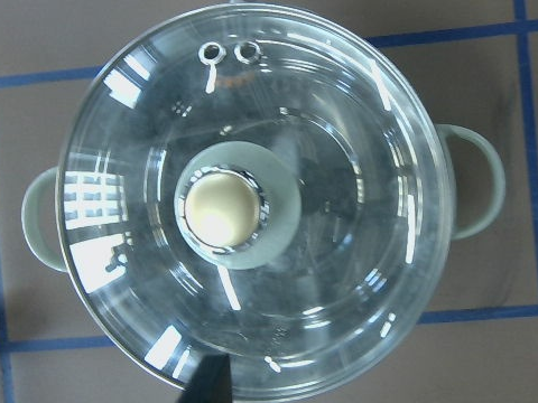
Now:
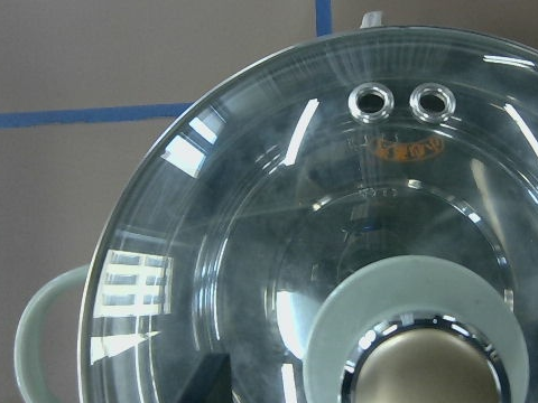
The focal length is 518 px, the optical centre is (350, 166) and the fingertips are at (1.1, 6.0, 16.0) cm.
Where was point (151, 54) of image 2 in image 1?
[110, 25]
